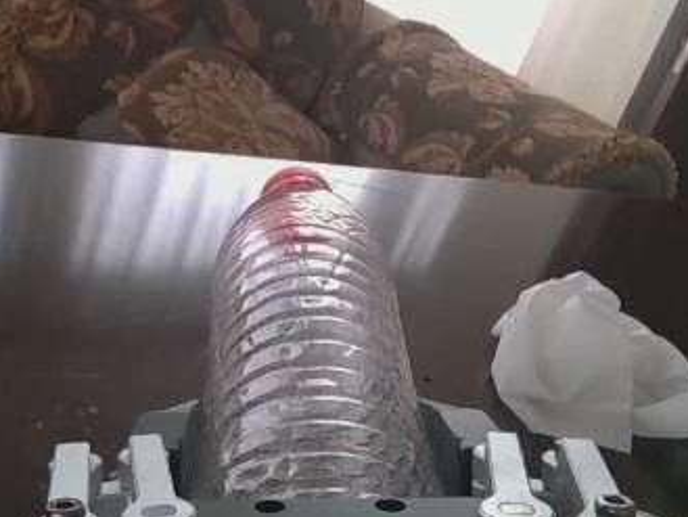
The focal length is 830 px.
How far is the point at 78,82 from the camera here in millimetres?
1313

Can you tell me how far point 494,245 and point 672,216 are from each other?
0.773ft

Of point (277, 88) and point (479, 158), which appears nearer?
point (479, 158)

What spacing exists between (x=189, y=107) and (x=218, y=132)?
0.063 metres

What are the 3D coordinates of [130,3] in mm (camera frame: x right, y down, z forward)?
(-361, -432, 1359)

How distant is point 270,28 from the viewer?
149.9cm

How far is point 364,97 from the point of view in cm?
155.4

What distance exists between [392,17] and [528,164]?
0.563 meters

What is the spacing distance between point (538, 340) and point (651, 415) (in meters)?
0.056

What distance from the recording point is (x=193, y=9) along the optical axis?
1.423 metres

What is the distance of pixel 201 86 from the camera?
134.8cm

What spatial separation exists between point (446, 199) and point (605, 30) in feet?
6.400

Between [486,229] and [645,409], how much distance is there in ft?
0.592

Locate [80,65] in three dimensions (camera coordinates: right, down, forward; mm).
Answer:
(-432, -316, 1314)

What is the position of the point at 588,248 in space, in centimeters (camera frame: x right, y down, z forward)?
(15.5, -0.7, 54.3)

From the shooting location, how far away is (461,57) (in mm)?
1557

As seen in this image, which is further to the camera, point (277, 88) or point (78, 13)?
point (277, 88)

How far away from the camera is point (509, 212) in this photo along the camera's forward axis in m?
0.551

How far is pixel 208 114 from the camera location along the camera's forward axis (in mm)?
1327

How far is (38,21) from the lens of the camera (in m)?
1.284
